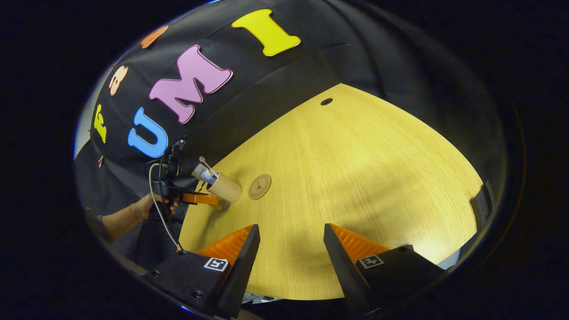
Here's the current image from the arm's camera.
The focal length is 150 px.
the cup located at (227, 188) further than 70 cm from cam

nope

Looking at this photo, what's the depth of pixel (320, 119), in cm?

44.3 cm

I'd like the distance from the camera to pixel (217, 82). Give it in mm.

490 mm

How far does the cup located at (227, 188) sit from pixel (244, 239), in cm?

32.6 cm

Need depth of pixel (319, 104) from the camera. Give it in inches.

20.7 in

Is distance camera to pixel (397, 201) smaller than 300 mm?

yep

